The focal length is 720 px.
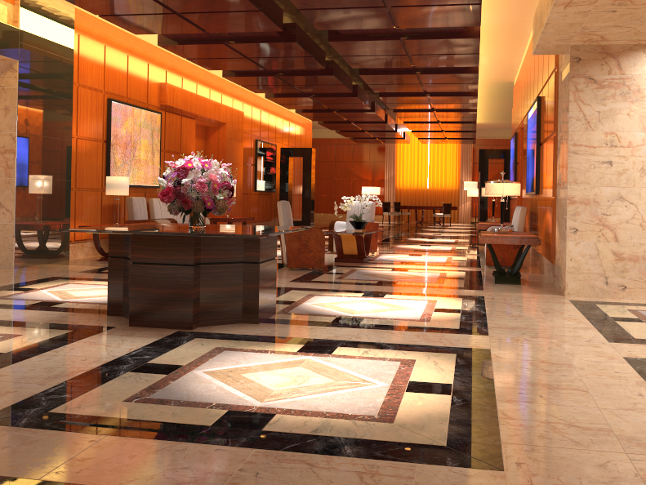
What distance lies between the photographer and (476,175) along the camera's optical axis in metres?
32.0

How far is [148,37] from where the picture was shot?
1329cm

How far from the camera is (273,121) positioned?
21.7m

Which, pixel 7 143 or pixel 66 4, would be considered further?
pixel 66 4

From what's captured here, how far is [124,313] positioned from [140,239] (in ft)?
2.62

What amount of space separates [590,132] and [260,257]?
411 centimetres

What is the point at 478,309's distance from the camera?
22.4ft

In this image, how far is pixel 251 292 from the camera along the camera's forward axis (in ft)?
19.2

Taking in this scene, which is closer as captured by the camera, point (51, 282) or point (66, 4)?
point (51, 282)

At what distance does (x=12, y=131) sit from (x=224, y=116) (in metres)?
7.85

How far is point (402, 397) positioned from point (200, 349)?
162 cm

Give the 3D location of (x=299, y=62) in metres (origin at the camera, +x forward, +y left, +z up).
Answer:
(11.99, 0.40, 3.02)

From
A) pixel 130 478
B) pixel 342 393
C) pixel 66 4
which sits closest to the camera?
pixel 130 478

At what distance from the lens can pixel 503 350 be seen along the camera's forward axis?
5015 millimetres

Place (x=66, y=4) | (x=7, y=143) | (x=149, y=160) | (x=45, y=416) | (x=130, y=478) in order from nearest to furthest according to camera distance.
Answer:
(x=130, y=478) < (x=45, y=416) < (x=7, y=143) < (x=66, y=4) < (x=149, y=160)

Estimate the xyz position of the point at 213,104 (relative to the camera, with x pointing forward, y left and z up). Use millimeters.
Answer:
(16208, 2473, 3108)

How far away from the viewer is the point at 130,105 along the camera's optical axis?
1250 cm

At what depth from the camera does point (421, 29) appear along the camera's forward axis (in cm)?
985

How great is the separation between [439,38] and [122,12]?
169 inches

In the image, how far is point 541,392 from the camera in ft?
13.0

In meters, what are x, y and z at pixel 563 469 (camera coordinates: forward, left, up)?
(2.85, -0.93, -0.87)

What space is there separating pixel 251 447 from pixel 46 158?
27.1 feet

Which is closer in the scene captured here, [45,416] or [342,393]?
[45,416]
